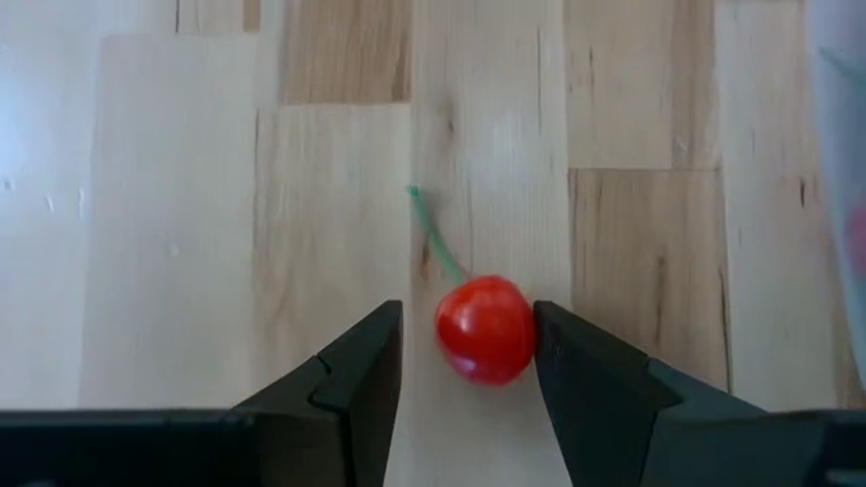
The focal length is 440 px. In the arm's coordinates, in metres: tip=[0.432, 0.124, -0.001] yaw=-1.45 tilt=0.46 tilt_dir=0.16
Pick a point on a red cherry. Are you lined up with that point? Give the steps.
Red cherry: at (483, 329)
Spot straight below the gripper: (476, 323)
Error right in the picture ≈ 0.001 m
Error up in the picture ≈ -0.001 m
Picture right, in the arm's axes = (cos(yaw), sin(yaw)) = (cos(-1.45), sin(-1.45)) = (0.121, -0.993)
Picture up, in the arm's axes = (-sin(yaw), cos(yaw)) = (0.993, 0.121)
Move = error right × picture right + error up × picture up = 0.001 × (0.121, -0.993) + (-0.001) × (0.993, 0.121) = (-0.001, -0.001) m
Goal = tip + move = (0.432, 0.124) + (-0.001, -0.001) = (0.431, 0.123) m
Distance to move = √((-0.001)² + (-0.001)²) = 0.001 m
Lined up (within 0.02 m)? 0.001 < 0.02, so yes
